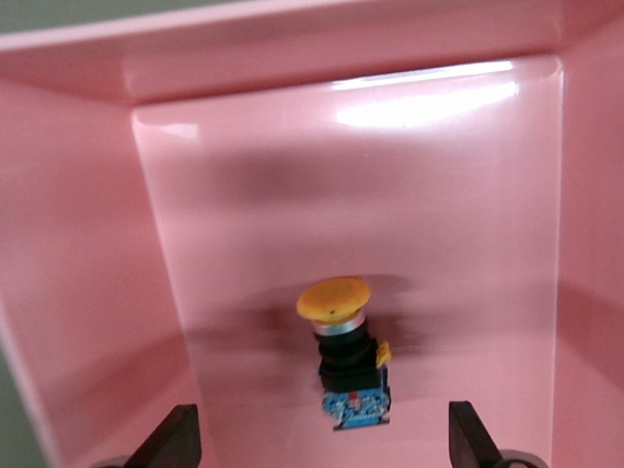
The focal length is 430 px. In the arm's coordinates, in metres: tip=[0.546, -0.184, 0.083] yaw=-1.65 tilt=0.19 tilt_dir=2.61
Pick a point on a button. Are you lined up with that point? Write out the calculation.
Button: pixel (345, 353)
Going straight down, the gripper lands at: (340, 337)
Offset right in the image ≈ 0.002 m
Offset up in the image ≈ -0.011 m
Image right, in the arm's axes = (cos(yaw), sin(yaw)) = (cos(-1.65), sin(-1.65)) = (-0.079, -0.997)
Image up, in the arm's axes = (-sin(yaw), cos(yaw)) = (0.997, -0.079)
Move = offset right × image right + offset up × image up = 0.002 × (-0.079, -0.997) + (-0.011) × (0.997, -0.079) = (-0.011, -0.001) m
Target = tip + move = (0.546, -0.184) + (-0.011, -0.001) = (0.535, -0.185) m
Length of the move = √((-0.011)² + (-0.001)²) = 0.011 m
Lined up (within 0.02 m)? 0.011 < 0.02, so yes
